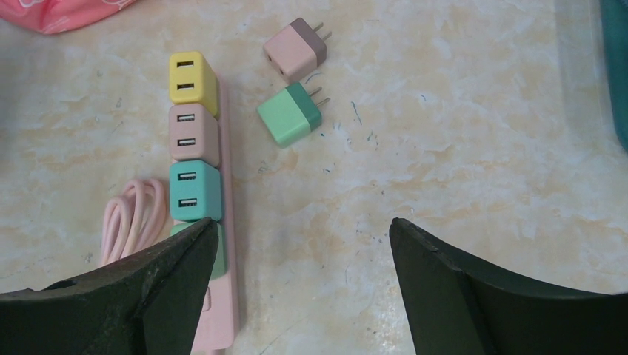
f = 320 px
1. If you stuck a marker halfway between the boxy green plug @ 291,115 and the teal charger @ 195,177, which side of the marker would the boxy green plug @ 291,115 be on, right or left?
right
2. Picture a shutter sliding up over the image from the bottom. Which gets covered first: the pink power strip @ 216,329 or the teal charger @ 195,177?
the pink power strip
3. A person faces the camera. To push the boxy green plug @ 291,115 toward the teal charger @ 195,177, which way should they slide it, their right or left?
right
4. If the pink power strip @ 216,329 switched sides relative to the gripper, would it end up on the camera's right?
yes
